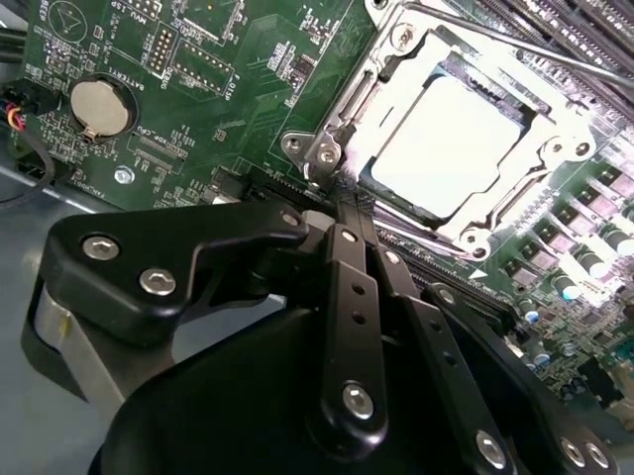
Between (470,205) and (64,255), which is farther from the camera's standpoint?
(470,205)

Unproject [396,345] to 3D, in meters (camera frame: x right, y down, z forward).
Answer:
(0.019, 0.025, 0.090)

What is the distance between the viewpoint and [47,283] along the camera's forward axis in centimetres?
7.0

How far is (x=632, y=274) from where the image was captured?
17.8cm

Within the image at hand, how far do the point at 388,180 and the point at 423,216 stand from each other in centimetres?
2.4

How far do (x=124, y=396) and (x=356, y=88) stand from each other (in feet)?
0.371

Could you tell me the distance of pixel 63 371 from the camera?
7.8 centimetres

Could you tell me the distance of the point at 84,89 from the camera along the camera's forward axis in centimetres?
13.5

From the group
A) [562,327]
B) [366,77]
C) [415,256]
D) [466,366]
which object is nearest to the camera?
[466,366]

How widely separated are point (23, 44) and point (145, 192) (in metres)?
0.067

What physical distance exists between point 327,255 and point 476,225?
8.4 centimetres

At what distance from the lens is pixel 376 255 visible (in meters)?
0.121

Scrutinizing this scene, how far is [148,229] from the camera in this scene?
0.083 metres

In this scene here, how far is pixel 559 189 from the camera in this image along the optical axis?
0.512 feet

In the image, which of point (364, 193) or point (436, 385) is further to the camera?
point (364, 193)

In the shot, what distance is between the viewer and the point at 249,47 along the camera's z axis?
0.132m

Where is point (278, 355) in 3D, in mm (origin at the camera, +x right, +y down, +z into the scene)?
(-7, 23, 74)

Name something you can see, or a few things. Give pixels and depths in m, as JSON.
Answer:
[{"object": "green circuit board", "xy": [219, 80], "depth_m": 0.138}, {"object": "pale silver square cpu", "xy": [451, 139], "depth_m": 0.139}]
